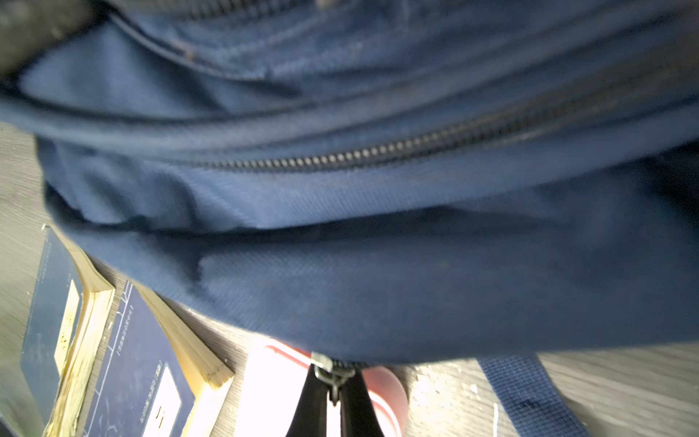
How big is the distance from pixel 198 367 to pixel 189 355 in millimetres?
12

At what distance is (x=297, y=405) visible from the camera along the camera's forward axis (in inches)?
2.65

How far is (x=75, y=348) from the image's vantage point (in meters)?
0.237

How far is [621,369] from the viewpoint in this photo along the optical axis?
0.099 meters

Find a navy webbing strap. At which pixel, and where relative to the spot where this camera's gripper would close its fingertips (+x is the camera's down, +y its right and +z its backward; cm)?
[529,397], offset (2.3, 8.4, -1.3)

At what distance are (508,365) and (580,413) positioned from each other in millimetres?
30

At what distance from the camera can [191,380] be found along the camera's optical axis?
16.7 cm

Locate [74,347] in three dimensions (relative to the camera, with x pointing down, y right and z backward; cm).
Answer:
(11.6, -25.8, -23.7)

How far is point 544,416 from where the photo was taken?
0.106m

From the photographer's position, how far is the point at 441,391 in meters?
0.126

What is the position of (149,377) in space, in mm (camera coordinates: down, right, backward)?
(116, -150, -193)

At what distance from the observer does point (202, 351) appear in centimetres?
18.4

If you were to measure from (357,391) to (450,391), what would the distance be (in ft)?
0.259

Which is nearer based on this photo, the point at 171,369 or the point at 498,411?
the point at 498,411

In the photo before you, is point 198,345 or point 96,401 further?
point 96,401

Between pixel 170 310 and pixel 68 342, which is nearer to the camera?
pixel 170 310

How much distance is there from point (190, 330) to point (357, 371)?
0.174m

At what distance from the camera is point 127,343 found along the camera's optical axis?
0.214 metres
